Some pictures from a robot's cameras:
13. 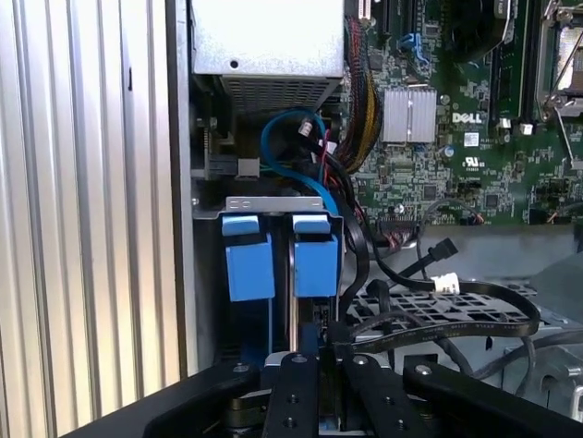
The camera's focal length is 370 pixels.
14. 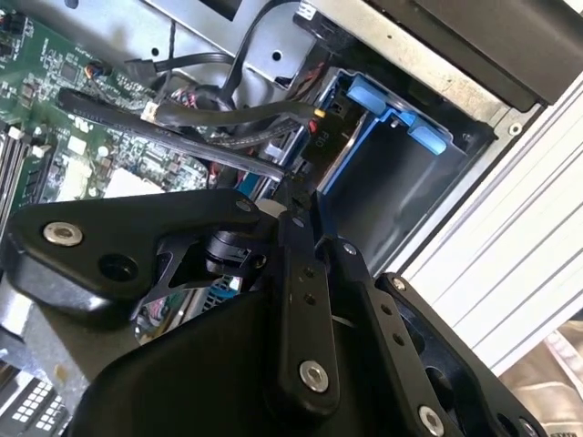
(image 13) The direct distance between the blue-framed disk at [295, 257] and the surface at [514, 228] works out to 26.5cm.
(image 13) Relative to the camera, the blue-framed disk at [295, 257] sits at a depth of 16.9cm.
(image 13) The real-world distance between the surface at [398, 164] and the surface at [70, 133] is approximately 27.3cm.
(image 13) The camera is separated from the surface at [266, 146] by 22.5cm.
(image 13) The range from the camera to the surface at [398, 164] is 30.7cm.
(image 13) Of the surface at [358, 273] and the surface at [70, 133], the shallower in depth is the surface at [358, 273].
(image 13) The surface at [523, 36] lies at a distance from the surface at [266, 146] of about 22.2cm.
